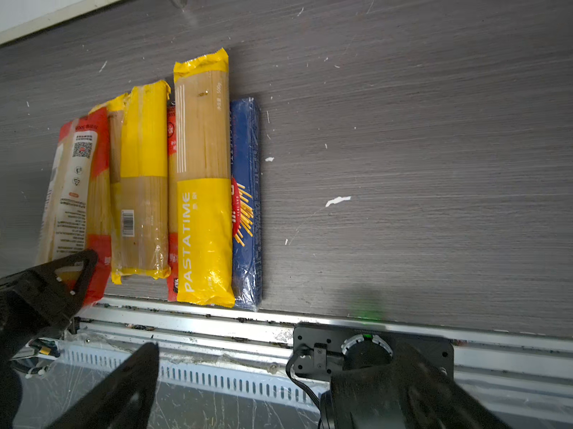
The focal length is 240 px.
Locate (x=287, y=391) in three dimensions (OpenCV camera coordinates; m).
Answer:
(0.001, 0.245, 0.354)

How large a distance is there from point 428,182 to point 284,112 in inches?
8.23

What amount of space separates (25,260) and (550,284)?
84.7 centimetres

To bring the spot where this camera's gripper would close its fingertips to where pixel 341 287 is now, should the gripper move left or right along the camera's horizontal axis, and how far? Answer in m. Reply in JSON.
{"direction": "right", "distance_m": 0.077}

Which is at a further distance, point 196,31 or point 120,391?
point 196,31

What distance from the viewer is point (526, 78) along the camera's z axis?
27.6 cm

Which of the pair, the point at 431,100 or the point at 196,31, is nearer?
the point at 431,100

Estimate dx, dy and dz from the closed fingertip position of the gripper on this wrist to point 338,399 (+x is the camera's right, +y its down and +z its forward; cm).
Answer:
(4.9, 10.9, 12.7)

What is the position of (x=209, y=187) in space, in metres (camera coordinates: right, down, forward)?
(-0.099, -0.032, 0.308)

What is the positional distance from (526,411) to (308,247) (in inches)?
12.37

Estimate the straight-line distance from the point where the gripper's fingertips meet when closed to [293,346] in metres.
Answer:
0.29

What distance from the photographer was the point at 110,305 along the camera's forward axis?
431mm

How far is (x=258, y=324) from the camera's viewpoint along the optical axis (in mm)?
367

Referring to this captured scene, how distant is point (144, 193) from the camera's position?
1.120ft

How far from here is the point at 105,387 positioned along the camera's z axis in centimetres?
6.8

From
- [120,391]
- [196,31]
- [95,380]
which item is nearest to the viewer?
[120,391]

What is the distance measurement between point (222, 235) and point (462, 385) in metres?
0.34

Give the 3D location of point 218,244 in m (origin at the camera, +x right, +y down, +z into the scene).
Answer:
(-0.090, 0.037, 0.315)

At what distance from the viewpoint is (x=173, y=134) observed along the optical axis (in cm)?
34.6

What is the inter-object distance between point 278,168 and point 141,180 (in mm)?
196

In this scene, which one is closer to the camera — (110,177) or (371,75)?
(371,75)

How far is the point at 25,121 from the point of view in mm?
452

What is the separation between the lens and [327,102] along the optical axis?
1.072ft

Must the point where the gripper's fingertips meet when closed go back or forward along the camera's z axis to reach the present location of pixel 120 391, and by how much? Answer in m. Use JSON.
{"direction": "back", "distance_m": 0.026}

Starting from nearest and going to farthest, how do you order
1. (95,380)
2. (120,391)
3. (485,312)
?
(120,391) < (485,312) < (95,380)

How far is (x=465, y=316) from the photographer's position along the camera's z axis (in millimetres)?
302

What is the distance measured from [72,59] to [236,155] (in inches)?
14.71
